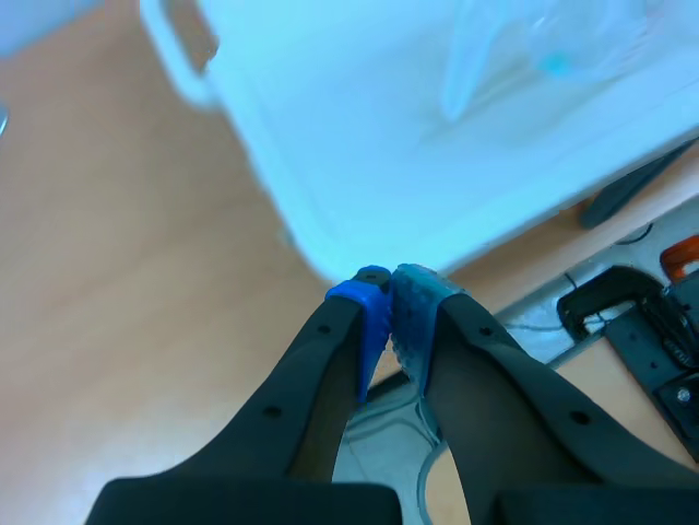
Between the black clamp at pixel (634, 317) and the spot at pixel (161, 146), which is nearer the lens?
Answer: black clamp at pixel (634, 317)
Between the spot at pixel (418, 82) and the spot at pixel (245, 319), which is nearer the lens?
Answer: spot at pixel (418, 82)
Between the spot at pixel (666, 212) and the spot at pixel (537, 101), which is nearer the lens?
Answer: spot at pixel (537, 101)
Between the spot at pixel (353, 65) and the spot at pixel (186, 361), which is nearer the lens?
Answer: spot at pixel (353, 65)
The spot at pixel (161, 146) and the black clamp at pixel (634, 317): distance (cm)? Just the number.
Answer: 59.1
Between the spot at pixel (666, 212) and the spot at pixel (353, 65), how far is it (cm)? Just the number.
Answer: 35.3
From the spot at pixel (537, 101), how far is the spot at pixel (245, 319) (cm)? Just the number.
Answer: 36.4
